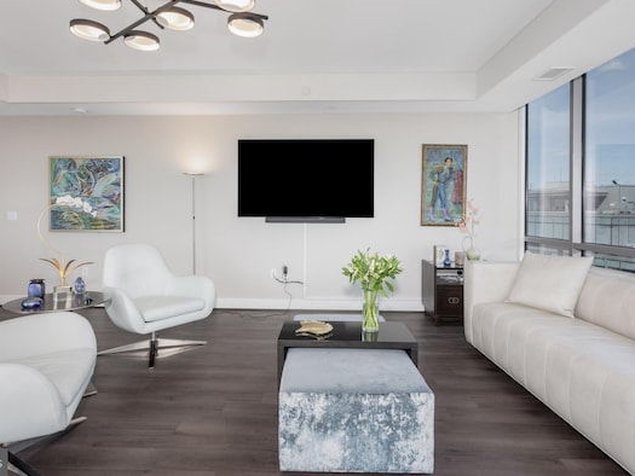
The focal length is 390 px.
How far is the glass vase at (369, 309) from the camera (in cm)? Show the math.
Endpoints: (370, 290), (370, 332)
Actual span ≈ 27.2 cm
Apparent span = 332 - 290 = 42 px
Depth = focal length · actual span / apparent span = 390 · 27.2 / 42 = 252.6 cm
